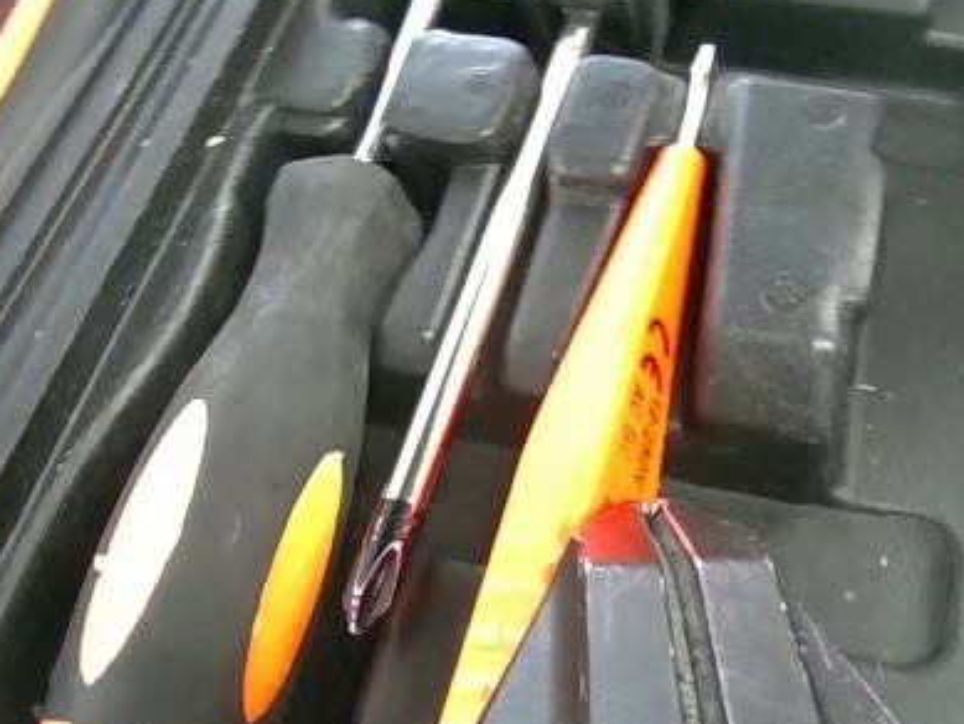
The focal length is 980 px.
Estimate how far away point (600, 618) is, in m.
0.090
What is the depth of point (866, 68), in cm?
14.8
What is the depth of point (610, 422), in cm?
10.5
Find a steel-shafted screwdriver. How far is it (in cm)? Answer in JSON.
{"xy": [595, 445], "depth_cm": 10.4}
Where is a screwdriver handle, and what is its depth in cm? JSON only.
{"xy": [199, 606], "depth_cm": 9.9}
